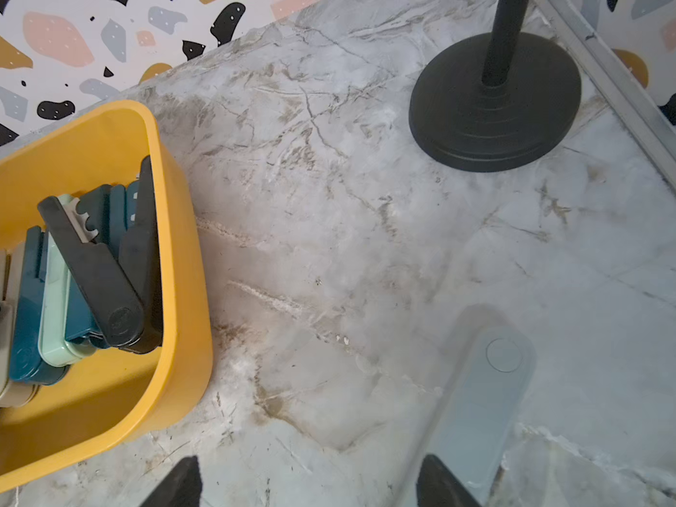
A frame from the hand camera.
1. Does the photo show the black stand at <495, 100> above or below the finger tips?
The black stand at <495, 100> appears above the finger tips in the photo.
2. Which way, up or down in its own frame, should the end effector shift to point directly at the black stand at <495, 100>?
To aim directly at the black stand at <495, 100>, the end effector must shift, in its own frame, up.
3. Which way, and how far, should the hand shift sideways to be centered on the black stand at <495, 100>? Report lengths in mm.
Should be 129 mm right.
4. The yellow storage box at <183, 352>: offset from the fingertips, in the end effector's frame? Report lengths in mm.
Go 72 mm left, 22 mm down and 85 mm forward.
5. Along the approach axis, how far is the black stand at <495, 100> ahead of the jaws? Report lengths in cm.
About 19.9 cm along the axis.
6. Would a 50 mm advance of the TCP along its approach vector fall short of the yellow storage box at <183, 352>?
yes
